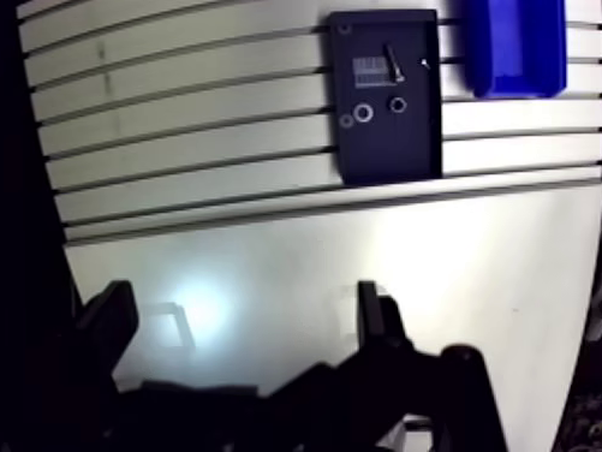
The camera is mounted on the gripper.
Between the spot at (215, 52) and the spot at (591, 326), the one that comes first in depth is the spot at (215, 52).
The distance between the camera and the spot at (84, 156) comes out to 0.571m.
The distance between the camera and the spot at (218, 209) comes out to 0.599m.
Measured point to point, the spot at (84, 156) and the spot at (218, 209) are 0.201m apart.
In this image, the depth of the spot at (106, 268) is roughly 0.616m.
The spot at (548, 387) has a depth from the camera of 0.700m.
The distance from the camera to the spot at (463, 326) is 0.649m.
